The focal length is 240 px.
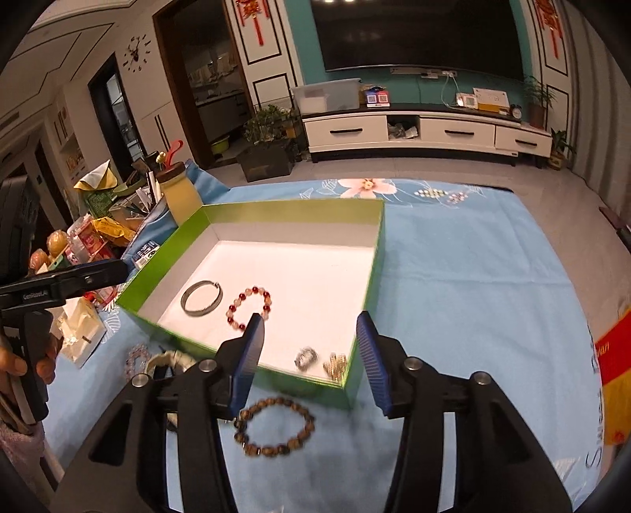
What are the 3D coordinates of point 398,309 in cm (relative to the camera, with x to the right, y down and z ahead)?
(8.8, 5.4, 23.3)

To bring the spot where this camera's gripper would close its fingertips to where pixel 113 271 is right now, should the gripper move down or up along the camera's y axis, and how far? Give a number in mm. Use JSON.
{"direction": "up", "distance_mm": 25}

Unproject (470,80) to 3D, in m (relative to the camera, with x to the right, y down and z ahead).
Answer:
(1.238, -1.376, 1.209)

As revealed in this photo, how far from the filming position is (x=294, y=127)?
5.703 ft

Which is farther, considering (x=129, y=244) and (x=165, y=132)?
(x=165, y=132)

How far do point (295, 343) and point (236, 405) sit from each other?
170 mm

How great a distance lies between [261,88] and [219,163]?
108.0 centimetres

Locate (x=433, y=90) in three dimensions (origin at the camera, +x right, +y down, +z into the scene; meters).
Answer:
(0.953, -1.301, 1.396)

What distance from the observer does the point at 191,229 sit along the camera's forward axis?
0.334 m

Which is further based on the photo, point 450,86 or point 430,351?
point 450,86

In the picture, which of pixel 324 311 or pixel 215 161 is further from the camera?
pixel 215 161

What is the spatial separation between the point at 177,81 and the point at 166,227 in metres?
2.505

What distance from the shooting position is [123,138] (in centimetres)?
253.9

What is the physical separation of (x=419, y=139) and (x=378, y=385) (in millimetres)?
1809

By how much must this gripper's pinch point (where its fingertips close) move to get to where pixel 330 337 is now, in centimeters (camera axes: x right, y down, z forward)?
(1.6, 4.1, 9.4)

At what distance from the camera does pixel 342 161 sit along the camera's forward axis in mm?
1753

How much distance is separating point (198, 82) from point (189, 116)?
1527 millimetres

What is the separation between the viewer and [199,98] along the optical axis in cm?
282.9

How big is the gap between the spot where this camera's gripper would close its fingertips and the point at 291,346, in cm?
10.9

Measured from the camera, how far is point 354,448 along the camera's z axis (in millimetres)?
142

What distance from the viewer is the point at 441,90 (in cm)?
136.7

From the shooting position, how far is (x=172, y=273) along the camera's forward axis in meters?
0.304

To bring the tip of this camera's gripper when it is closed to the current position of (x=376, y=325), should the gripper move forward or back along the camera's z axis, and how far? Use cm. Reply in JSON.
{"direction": "forward", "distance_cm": 9.7}

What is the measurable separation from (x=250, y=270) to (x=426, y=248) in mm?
235

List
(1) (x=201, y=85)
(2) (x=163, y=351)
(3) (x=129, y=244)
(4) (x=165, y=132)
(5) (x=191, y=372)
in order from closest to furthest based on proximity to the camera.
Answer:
(5) (x=191, y=372), (2) (x=163, y=351), (3) (x=129, y=244), (4) (x=165, y=132), (1) (x=201, y=85)

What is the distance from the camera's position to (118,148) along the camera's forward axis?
8.258 feet

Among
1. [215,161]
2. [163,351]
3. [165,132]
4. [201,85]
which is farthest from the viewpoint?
[201,85]
